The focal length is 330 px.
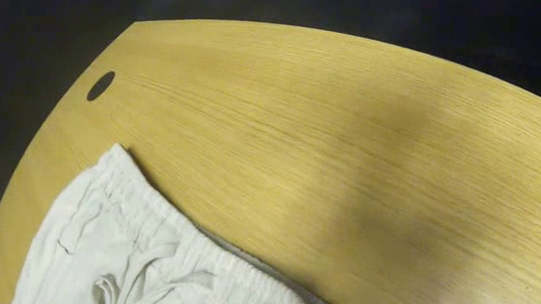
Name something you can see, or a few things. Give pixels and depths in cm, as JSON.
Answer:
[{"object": "gathered waist", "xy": [232, 295], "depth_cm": 15.9}]

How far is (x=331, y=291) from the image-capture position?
14.9cm

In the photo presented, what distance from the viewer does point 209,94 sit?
0.898ft

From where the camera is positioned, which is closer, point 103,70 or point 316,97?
point 316,97

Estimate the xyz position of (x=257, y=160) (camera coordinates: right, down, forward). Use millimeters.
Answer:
(-9, 6, 214)

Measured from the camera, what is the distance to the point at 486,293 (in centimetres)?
11.7

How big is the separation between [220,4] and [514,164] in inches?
21.20

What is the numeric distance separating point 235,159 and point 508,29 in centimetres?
67.3

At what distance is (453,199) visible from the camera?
0.152m

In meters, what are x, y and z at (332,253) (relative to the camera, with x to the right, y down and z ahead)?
(0.033, 0.062, 0.160)

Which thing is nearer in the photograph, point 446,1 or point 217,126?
point 217,126

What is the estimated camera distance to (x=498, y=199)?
0.463 feet

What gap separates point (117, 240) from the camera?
216 millimetres

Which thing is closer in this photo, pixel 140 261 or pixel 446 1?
pixel 140 261

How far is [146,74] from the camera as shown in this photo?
34.9cm

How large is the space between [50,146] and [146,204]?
28.2 cm

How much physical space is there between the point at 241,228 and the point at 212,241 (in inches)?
0.79

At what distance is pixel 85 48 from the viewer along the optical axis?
44.9 cm
